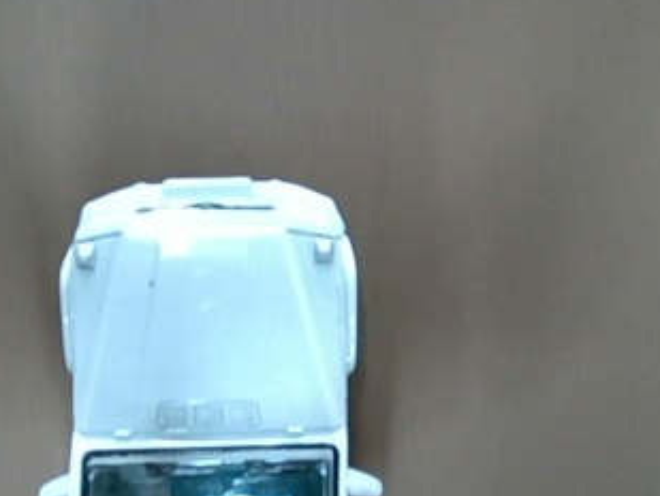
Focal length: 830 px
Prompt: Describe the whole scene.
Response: The front of a white toy vehicle is seen from above, with its hood, windshield and parts of its side mirrors in view. It sits toward the lower left on a plain brown surface. The rest of the surface is empty.

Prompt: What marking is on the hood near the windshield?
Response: A molded vent-like grid

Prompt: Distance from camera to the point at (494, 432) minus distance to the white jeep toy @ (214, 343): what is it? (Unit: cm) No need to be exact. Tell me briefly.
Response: Roughly 4 cm.

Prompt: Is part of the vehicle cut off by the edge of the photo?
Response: Yes, its rear part is.

